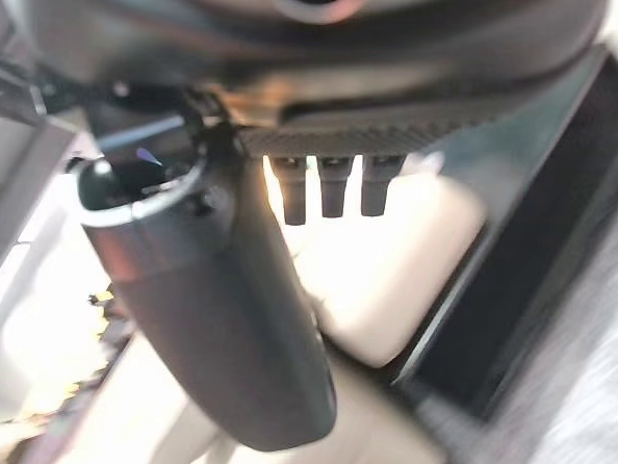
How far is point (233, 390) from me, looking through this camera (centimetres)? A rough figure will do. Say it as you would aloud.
Eight centimetres
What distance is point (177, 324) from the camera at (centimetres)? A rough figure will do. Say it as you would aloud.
Six centimetres
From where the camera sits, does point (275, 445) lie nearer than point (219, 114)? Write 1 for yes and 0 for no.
0
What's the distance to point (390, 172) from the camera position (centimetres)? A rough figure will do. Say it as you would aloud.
Eleven centimetres
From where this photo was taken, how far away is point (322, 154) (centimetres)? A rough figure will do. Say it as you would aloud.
Eight centimetres
